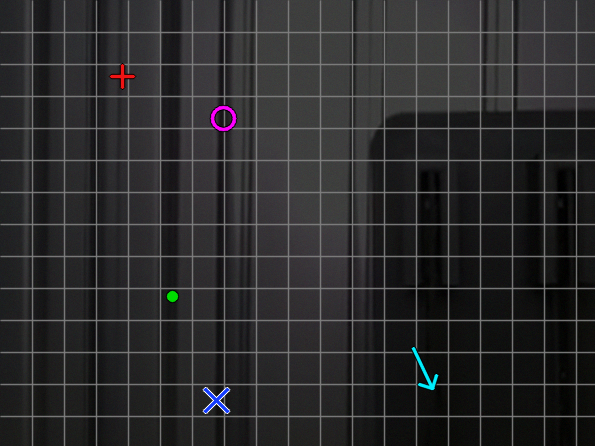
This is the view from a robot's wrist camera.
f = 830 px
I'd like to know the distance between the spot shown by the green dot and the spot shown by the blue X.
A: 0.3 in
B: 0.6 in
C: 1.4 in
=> C
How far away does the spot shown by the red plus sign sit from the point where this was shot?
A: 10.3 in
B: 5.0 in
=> A
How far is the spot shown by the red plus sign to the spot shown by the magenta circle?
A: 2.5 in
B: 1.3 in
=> B
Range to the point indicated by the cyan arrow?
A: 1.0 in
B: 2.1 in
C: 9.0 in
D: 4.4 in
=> C
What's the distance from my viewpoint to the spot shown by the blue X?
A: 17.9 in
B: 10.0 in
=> B
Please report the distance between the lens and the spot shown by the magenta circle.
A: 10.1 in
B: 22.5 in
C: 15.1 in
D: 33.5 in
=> A
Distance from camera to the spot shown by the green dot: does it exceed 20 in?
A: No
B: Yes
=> A
